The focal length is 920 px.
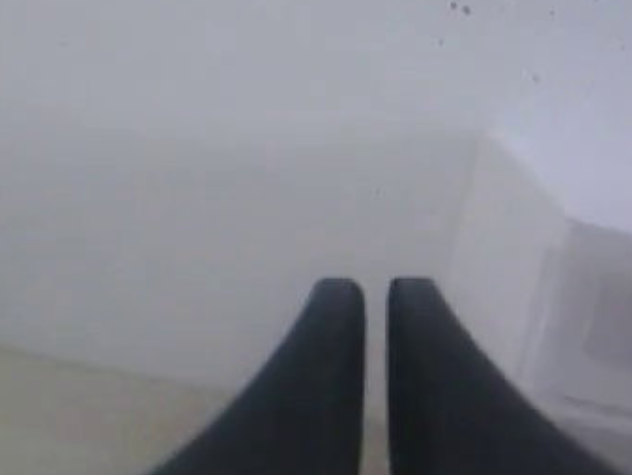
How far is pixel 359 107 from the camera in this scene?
0.638m

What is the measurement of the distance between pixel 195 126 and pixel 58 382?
20.9 cm

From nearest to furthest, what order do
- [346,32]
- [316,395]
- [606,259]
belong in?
[316,395]
[606,259]
[346,32]

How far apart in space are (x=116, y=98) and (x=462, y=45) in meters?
0.243

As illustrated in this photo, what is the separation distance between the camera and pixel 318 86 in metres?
0.635

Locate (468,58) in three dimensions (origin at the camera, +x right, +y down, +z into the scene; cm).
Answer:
(10.5, -12.3, 62.2)

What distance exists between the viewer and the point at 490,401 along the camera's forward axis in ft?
0.278

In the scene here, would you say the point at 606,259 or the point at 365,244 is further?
the point at 365,244

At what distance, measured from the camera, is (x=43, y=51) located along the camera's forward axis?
2.097ft

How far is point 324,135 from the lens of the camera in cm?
64.6

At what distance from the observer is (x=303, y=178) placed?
25.92 inches

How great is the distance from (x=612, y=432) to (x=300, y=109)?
300 millimetres

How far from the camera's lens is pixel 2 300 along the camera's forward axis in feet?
2.307

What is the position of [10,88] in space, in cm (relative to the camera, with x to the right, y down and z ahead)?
(-21.1, -10.4, 65.0)

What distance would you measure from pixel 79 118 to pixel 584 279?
1.238 feet

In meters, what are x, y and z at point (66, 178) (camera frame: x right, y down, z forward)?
(-0.176, -0.043, 0.669)

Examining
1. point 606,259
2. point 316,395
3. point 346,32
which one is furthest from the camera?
point 346,32

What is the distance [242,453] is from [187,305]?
2.059 feet

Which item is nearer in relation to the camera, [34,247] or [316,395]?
[316,395]

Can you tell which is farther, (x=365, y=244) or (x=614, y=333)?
(x=365, y=244)

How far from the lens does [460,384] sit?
87 mm

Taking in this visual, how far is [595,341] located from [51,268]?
40.5 centimetres

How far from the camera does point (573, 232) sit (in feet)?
1.404
